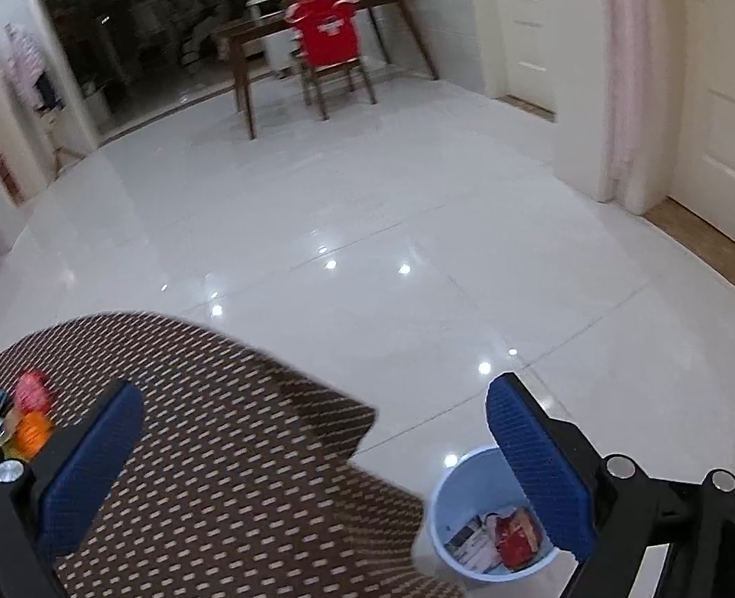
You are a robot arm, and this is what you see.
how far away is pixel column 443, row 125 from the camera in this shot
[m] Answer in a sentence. It's 2.22 m away.
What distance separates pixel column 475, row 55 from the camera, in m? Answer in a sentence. Its depth is about 2.31 m.
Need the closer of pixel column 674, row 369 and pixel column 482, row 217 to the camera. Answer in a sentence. The nearer one is pixel column 674, row 369.
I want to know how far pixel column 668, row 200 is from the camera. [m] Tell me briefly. Approximately 1.42 m.
